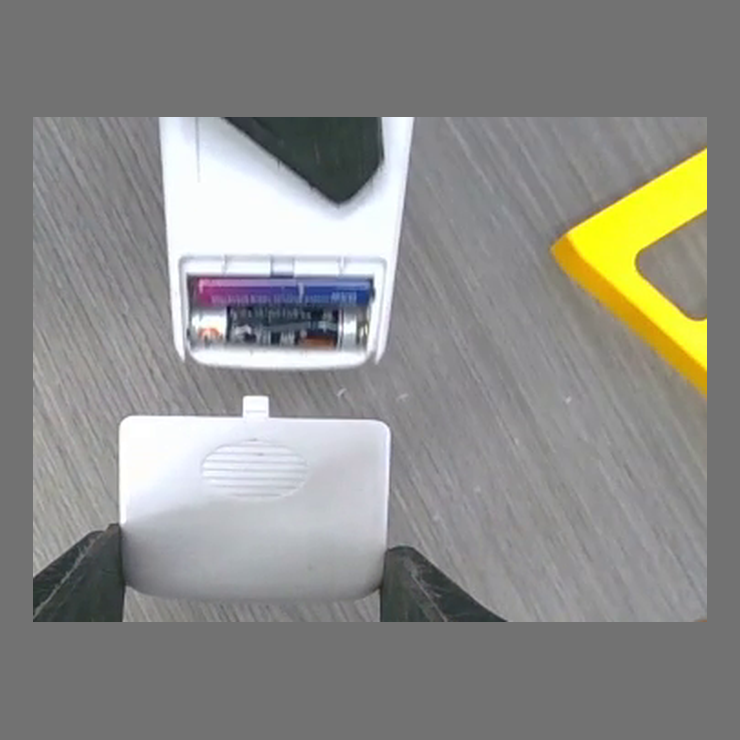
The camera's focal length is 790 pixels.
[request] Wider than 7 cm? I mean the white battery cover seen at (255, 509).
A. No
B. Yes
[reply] A. No
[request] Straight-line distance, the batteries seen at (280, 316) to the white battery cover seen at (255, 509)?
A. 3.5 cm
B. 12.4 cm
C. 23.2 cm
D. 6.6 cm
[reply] D. 6.6 cm
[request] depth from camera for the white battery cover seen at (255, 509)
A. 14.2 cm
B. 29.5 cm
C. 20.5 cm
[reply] A. 14.2 cm
